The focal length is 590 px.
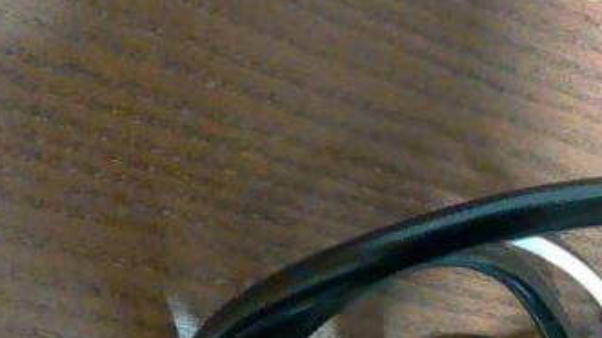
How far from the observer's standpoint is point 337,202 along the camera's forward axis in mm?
96

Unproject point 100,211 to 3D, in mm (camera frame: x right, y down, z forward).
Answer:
(-30, 6, 86)

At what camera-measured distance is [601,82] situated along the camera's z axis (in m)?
0.105

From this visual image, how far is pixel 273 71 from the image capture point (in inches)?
3.50

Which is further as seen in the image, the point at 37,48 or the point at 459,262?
the point at 459,262

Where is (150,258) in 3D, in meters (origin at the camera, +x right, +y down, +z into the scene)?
(-0.023, 0.014, 0.090)

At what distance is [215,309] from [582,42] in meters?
0.075

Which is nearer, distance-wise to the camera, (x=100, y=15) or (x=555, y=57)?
(x=100, y=15)

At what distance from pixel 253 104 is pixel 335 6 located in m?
0.019

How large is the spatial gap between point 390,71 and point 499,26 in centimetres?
2.0

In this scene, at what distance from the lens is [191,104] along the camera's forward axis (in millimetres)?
87

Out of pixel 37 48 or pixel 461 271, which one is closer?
pixel 37 48

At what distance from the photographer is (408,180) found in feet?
0.324

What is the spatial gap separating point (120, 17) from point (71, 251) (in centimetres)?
3.5

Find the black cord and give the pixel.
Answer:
[504, 215]

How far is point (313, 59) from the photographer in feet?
0.296

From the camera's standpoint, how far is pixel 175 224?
0.090m

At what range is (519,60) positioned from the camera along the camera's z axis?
0.326ft
